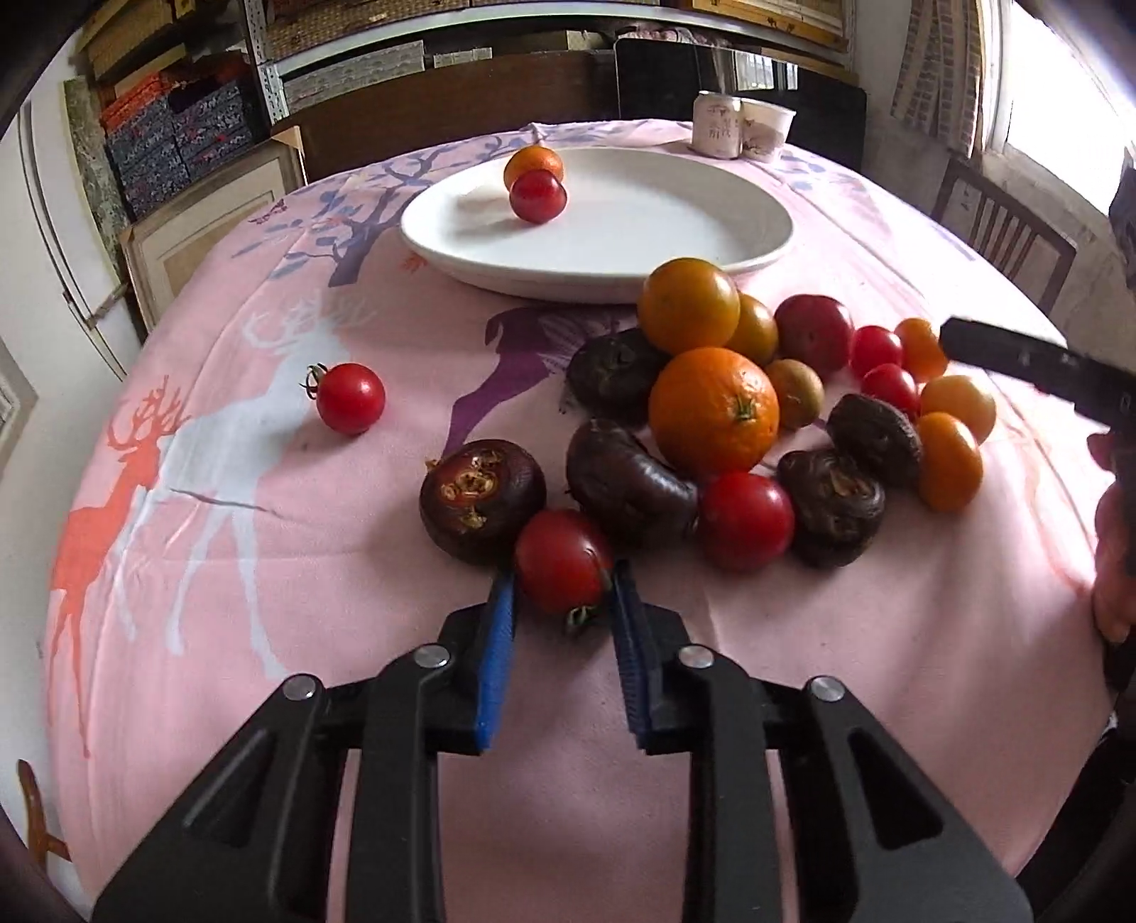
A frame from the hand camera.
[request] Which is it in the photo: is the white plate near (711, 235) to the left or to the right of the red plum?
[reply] right
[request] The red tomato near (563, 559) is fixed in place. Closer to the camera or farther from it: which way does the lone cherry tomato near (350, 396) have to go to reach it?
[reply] closer
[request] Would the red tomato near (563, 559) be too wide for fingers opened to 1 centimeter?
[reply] yes
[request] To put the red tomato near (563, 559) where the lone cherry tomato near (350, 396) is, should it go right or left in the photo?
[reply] left
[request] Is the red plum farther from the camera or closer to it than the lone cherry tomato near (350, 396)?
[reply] farther
